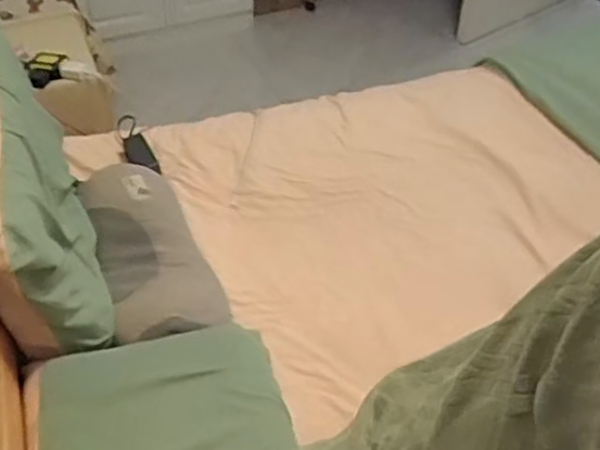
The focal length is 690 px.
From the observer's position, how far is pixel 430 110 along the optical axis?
5.658ft

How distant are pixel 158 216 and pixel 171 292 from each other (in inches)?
7.03

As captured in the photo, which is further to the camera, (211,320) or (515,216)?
(515,216)

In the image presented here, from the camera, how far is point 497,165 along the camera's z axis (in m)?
1.576

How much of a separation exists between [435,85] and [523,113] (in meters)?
0.249

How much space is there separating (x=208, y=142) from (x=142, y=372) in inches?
28.41

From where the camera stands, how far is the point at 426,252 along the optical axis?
1.380m

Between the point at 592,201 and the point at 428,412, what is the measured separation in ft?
4.406

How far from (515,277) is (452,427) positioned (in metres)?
1.040

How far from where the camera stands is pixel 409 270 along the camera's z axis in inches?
53.41

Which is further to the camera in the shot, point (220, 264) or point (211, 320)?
point (220, 264)

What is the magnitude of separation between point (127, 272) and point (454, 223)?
651mm

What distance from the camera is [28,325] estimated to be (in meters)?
0.990

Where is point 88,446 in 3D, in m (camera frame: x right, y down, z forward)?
(-0.278, 0.292, 0.898)

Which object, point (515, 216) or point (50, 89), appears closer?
point (515, 216)

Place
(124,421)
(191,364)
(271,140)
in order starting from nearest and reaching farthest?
1. (124,421)
2. (191,364)
3. (271,140)

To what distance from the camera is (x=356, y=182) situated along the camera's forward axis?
5.058 feet

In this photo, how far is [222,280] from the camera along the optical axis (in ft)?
4.242

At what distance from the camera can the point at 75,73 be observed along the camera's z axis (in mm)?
1836

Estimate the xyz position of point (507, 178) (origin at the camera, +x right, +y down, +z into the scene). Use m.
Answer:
(0.439, -0.101, 1.548)

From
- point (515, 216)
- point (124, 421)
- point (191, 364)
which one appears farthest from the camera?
point (515, 216)

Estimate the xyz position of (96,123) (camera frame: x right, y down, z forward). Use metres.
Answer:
(-0.545, -0.273, 1.800)

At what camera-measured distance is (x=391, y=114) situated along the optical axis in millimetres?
1715
